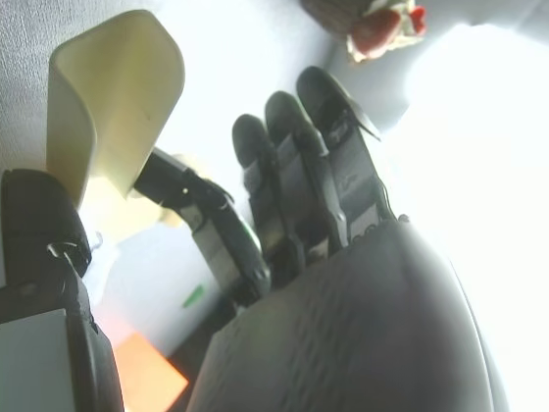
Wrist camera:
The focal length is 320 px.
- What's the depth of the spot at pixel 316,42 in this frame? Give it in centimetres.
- 29.8 centimetres.
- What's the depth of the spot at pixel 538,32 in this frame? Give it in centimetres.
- 23.6 centimetres.
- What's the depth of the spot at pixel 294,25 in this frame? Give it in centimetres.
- 25.4 centimetres.
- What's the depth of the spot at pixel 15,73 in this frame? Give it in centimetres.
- 12.5 centimetres.
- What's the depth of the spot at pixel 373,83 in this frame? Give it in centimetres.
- 34.5 centimetres.
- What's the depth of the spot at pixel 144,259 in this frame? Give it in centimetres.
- 31.6 centimetres.
